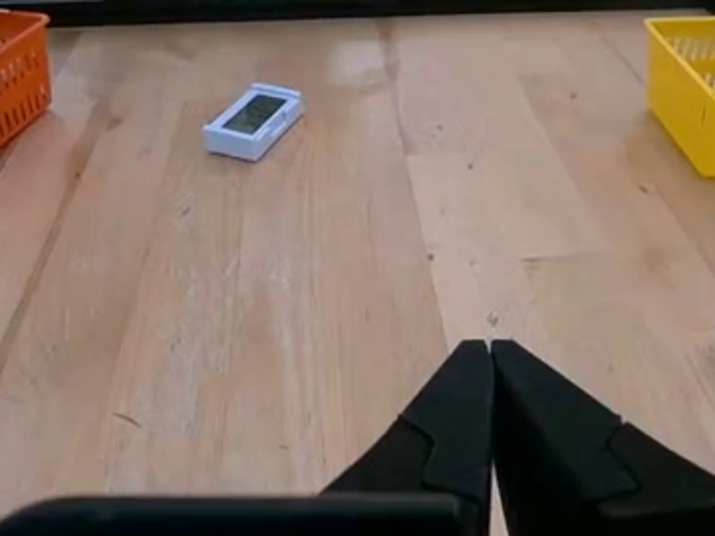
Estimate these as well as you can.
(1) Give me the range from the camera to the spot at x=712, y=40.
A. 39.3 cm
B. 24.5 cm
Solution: A
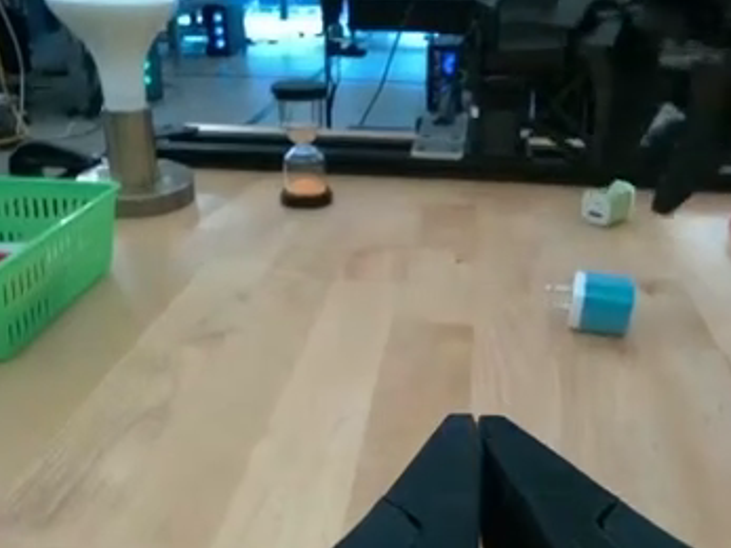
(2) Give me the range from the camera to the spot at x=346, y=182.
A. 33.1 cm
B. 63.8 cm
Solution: B
